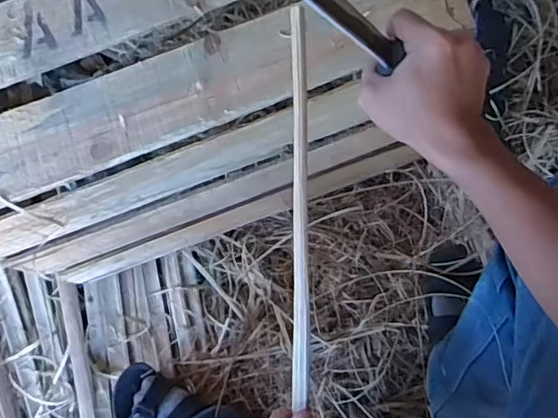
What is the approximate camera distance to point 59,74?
39.22 inches

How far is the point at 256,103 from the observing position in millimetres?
519

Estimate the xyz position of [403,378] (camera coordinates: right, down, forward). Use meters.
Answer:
(0.186, 0.253, 0.789)

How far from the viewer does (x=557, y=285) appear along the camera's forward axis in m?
0.379

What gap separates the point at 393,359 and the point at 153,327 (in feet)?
1.232

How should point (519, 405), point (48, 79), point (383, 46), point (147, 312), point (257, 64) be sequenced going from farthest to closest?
1. point (48, 79)
2. point (147, 312)
3. point (257, 64)
4. point (519, 405)
5. point (383, 46)

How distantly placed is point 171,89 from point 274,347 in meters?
0.437

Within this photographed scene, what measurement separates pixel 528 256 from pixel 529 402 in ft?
0.500

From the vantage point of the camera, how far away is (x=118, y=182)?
55.3cm

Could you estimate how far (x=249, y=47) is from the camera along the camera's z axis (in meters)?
0.530

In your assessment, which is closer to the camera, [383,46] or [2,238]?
[383,46]

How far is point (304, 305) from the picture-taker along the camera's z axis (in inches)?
14.35

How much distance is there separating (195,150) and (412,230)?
414mm

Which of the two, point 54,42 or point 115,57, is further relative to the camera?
point 115,57

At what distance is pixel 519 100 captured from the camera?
77.9cm

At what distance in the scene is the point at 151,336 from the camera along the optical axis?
850 millimetres

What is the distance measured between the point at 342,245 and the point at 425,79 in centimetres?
48.0

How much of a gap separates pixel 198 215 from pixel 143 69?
225 millimetres

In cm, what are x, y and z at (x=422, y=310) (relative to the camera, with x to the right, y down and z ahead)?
(20.8, 14.7, 76.8)

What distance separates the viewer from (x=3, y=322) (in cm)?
86.4

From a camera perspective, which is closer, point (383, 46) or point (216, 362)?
point (383, 46)

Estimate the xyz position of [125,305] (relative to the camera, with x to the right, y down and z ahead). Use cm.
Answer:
(-24.6, 15.5, 87.1)

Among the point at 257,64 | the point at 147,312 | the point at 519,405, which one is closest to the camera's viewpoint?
the point at 519,405
